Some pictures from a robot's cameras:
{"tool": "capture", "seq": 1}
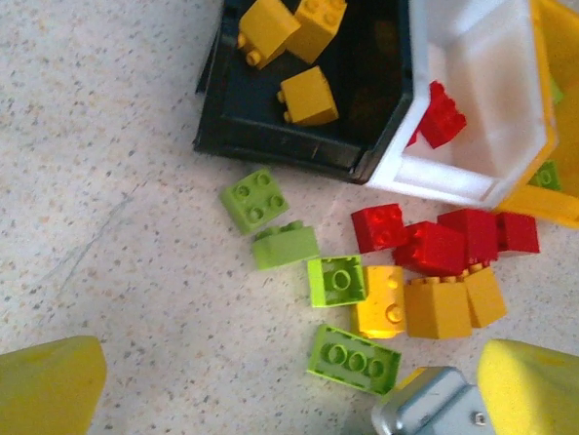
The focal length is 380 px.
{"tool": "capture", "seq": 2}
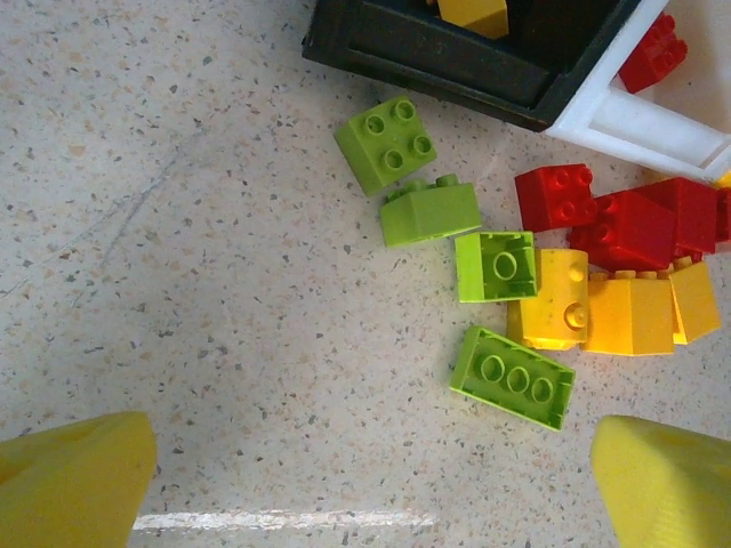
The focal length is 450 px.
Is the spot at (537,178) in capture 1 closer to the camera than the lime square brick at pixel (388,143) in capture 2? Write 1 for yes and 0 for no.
0
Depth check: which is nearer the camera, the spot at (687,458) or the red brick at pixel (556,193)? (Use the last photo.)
The spot at (687,458).
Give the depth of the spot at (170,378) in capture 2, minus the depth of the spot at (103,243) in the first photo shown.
-5 cm.
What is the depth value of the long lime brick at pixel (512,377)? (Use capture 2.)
About 22 cm.
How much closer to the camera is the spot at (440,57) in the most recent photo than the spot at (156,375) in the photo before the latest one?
3 cm.
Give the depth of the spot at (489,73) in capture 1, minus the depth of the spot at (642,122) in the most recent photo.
10 cm.
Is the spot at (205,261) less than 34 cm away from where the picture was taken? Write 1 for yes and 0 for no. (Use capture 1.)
1
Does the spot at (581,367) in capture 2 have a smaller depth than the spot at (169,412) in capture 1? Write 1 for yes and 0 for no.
0
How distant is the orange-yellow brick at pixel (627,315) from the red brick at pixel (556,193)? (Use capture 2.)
About 7 cm.
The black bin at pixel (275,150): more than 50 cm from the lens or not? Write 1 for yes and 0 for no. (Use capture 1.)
0
